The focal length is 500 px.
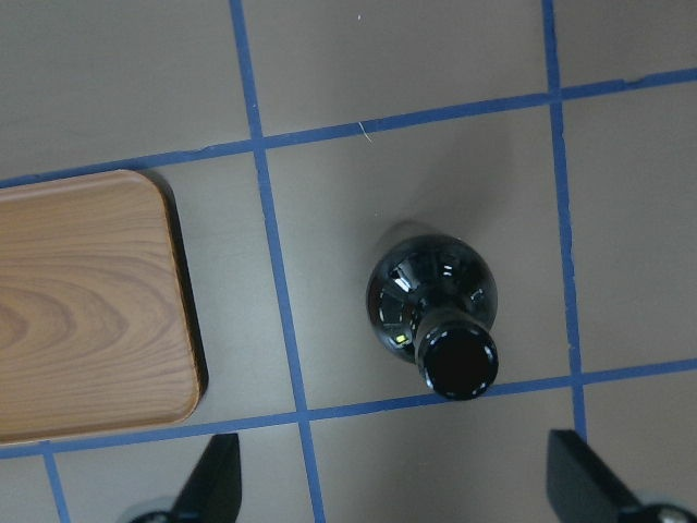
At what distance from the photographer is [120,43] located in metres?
0.393

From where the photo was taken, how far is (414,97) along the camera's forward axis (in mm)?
395

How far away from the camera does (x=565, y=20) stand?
1.258 ft

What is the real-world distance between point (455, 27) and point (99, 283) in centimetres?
35.4

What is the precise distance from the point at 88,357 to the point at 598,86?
473mm

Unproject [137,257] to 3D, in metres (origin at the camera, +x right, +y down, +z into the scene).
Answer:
(-0.178, -0.002, 0.417)

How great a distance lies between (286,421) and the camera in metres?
0.440

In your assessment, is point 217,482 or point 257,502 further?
point 257,502

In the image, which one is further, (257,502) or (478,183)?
(257,502)

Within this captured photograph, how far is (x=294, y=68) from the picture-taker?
1.289ft

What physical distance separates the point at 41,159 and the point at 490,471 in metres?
0.461

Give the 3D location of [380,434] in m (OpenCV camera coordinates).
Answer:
(0.024, 0.152, 0.440)

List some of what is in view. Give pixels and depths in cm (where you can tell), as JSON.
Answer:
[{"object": "tray", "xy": [76, 304], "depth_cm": 42.5}, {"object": "bottle", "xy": [433, 300]}]

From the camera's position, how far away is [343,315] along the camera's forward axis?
0.424m

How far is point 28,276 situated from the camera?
16.61 inches

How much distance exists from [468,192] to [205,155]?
0.702 feet

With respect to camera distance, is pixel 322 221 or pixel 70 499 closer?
pixel 322 221

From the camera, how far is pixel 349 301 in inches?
16.61
